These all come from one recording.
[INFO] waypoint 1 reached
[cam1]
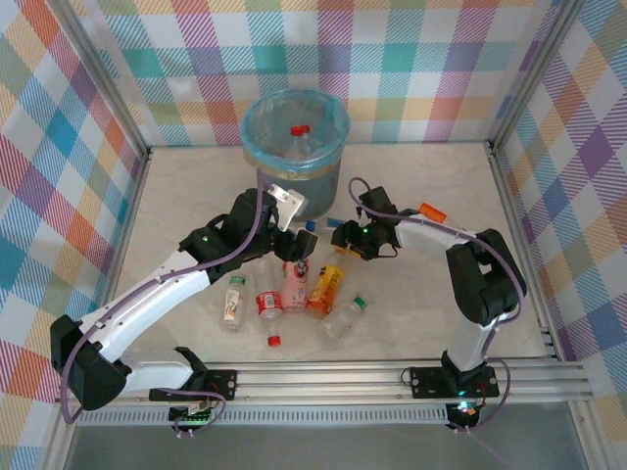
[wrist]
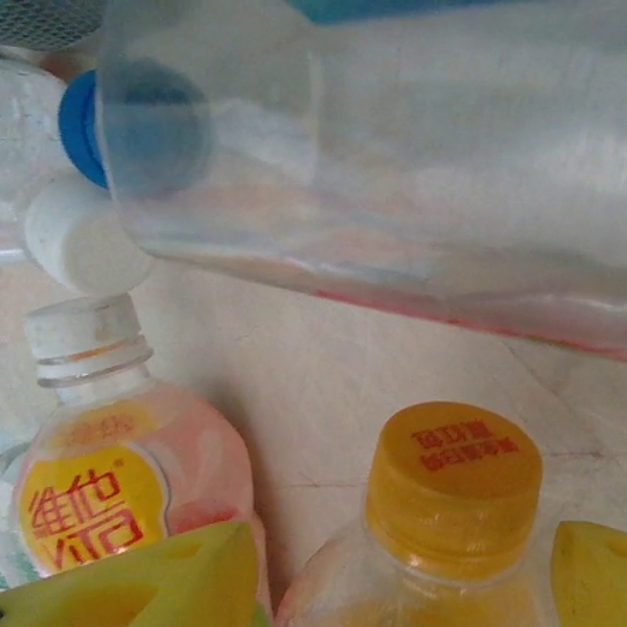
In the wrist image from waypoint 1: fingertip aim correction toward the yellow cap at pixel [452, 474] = right 0.7 centimetres, up 1.6 centimetres
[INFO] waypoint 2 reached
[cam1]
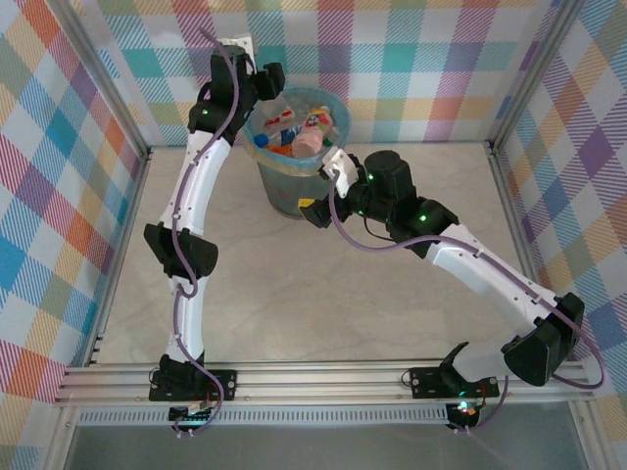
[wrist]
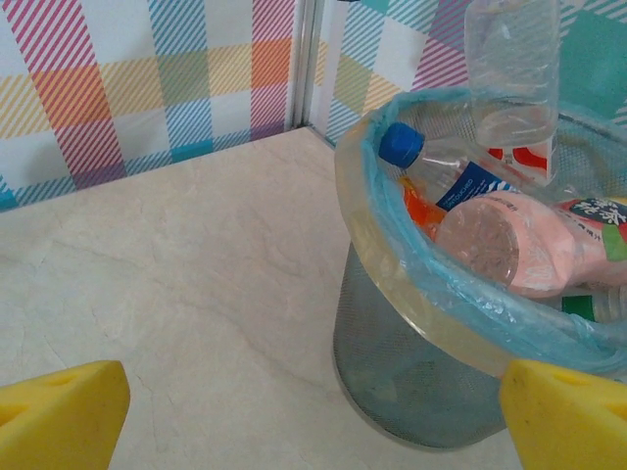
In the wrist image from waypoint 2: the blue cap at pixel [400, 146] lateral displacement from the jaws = right 6.4 centimetres
